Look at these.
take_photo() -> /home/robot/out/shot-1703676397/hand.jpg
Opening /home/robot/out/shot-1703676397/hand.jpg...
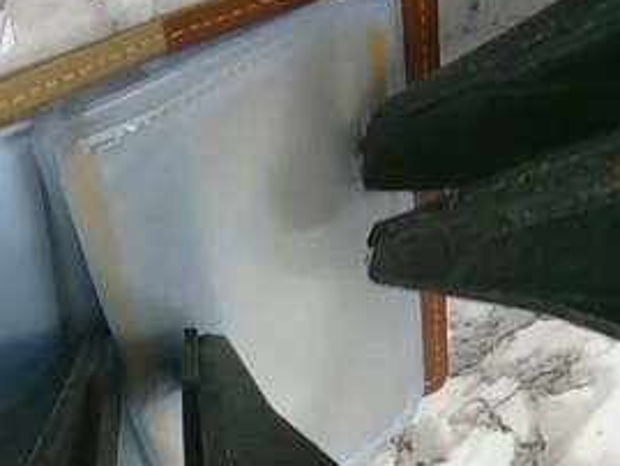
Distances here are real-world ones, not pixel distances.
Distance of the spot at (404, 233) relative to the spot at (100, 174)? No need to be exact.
5 centimetres.

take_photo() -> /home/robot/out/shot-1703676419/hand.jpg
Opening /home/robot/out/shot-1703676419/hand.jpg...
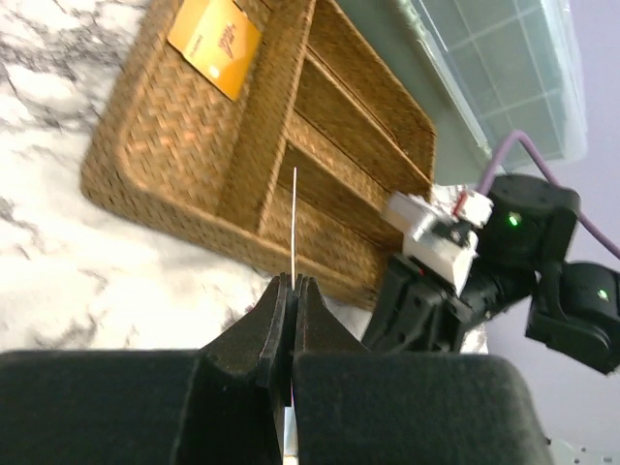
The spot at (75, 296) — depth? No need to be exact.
22 centimetres.

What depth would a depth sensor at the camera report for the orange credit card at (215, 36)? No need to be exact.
31 centimetres.

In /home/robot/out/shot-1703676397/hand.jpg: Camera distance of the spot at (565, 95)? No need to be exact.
15 centimetres.

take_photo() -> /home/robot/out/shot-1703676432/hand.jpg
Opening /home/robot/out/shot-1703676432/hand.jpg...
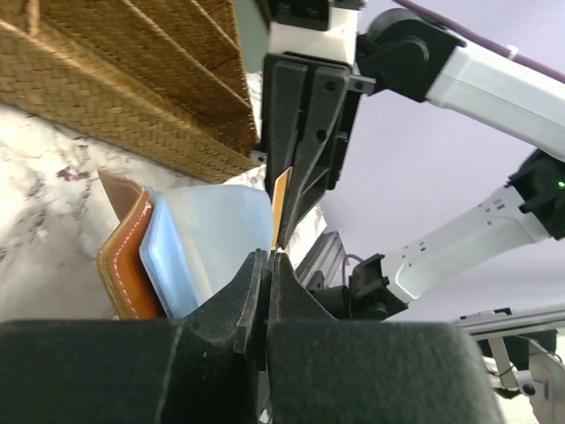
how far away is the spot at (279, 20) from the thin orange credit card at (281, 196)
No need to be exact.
12 centimetres.

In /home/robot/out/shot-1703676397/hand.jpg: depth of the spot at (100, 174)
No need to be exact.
13 centimetres.

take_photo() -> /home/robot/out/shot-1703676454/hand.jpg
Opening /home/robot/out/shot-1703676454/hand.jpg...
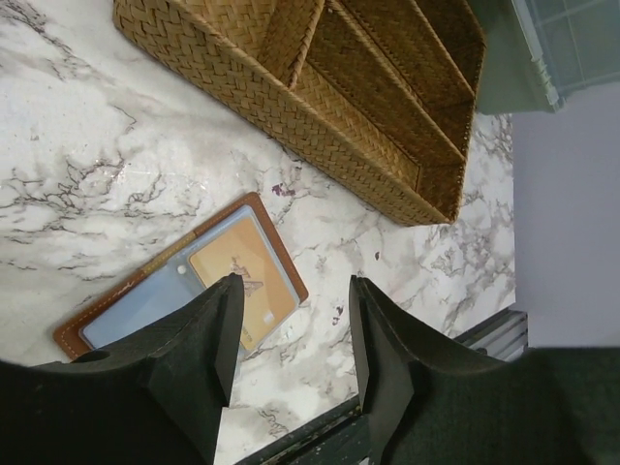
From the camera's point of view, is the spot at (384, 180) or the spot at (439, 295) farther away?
The spot at (439, 295).

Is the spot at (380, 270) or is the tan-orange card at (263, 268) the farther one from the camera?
The spot at (380, 270).

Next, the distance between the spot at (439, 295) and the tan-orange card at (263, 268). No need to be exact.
31 centimetres.

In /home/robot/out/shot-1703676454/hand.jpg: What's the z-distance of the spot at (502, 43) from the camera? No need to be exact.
46 centimetres.

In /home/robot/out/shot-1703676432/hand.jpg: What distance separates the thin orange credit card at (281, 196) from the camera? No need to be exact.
24 centimetres.

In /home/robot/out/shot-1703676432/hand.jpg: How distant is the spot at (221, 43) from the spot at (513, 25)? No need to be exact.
53 centimetres.

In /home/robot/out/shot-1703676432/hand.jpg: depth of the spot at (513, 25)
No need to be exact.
60 centimetres.

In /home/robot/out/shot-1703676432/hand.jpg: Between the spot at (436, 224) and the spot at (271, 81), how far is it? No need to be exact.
64 centimetres.

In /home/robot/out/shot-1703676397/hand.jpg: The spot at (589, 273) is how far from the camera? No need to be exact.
14 centimetres.

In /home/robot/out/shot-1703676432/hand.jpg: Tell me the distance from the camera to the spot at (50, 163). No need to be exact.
23 centimetres.

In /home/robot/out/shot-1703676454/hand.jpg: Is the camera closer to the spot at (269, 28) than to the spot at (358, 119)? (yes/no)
Yes.

